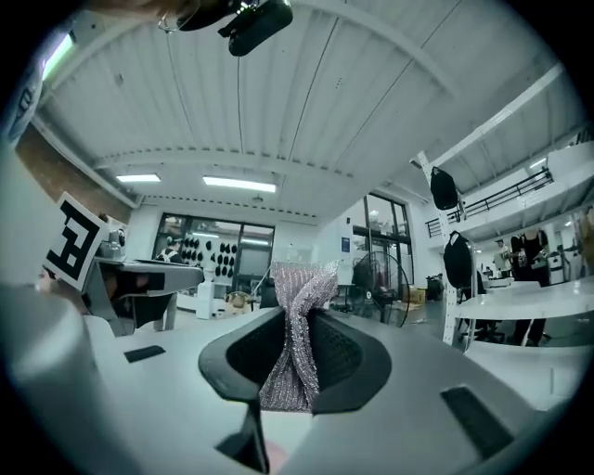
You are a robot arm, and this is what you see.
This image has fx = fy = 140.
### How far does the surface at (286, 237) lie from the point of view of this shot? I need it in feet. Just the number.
11.8

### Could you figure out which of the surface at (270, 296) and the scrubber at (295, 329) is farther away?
surface at (270, 296)

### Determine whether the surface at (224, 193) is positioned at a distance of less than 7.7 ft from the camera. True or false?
false

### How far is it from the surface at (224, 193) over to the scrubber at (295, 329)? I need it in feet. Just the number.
11.5

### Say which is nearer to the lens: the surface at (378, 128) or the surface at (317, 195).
surface at (378, 128)

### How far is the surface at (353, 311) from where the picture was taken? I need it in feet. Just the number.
10.5

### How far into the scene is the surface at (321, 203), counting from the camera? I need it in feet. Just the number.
10.3

